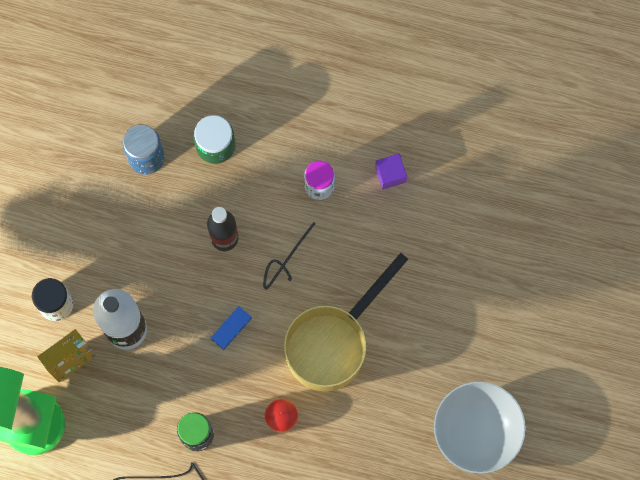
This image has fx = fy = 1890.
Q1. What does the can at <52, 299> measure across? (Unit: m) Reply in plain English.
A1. About 0.07 m.

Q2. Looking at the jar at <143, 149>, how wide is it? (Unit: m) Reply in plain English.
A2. Around 0.08 m, I'd say.

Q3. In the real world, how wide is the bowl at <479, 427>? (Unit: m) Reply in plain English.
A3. Probably around 0.19 m.

